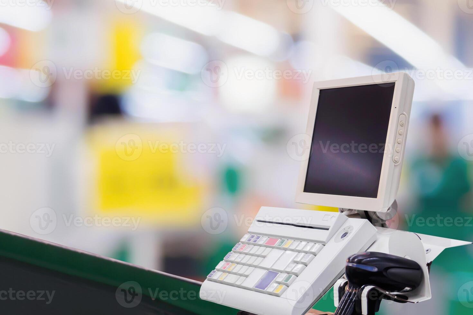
If I'm looking through this camera, how far away is the monitor mounting arm? Roughly is fine. Don't use digits. -> one thousand eighty-seven millimetres
Does the white computer monitor sit beyond the 1400 millimetres mark from the camera? -> no
How far does the monitor mounting arm @ (373, 215) sit from the white computer monitor @ (356, 141)? Roughly is fine. Don't use digits. -> one hundred twenty-seven millimetres
Of the two, point (469, 12) and point (256, 149), which is closest to the camera? -> point (469, 12)
I'd like the distance from the camera to point (370, 180). Roughly is fine. Don't use digits. -> one thousand sixty-nine millimetres
How far does the camera sit from point (297, 218)? Roughly is fine. Don't use digits. -> one thousand seventy-seven millimetres
